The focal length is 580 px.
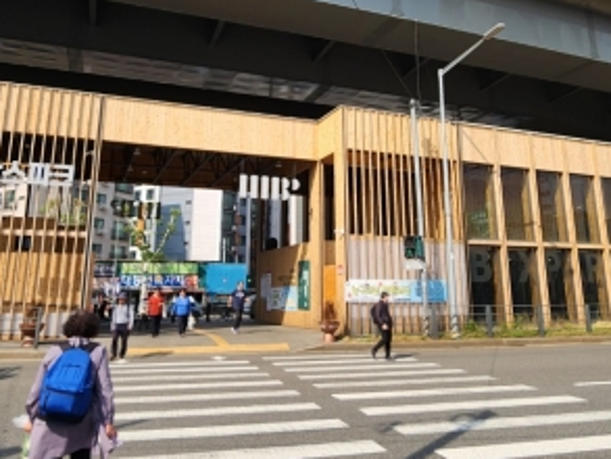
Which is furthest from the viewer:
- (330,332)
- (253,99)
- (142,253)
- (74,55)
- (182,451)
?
(142,253)

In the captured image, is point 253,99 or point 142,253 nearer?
point 253,99

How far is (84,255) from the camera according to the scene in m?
20.1

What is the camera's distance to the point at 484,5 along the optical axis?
822 inches

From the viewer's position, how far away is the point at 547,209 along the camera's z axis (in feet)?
82.4

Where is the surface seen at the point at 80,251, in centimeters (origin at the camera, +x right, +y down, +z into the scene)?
(-765, 63, 2027)

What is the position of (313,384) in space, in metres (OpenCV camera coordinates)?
(0.18, 2.78, 11.06)

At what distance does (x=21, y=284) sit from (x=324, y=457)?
638 inches

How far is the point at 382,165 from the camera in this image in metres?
22.7

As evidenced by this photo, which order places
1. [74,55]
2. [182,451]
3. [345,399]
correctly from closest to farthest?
[182,451]
[345,399]
[74,55]

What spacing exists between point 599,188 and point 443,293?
33.3ft

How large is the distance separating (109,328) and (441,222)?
1428cm

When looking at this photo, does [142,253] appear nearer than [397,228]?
No

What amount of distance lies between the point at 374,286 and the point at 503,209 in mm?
7077

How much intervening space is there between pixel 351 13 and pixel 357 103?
942cm

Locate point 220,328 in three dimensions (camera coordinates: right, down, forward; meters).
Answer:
(-3.86, 4.37, 27.40)

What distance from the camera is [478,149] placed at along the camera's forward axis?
24.0 metres

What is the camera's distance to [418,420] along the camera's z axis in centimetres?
802

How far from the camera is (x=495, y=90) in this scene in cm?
2867

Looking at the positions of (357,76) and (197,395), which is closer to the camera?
(197,395)

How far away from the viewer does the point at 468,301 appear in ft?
74.2

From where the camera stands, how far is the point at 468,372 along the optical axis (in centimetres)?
1270

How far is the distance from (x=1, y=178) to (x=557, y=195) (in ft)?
72.5
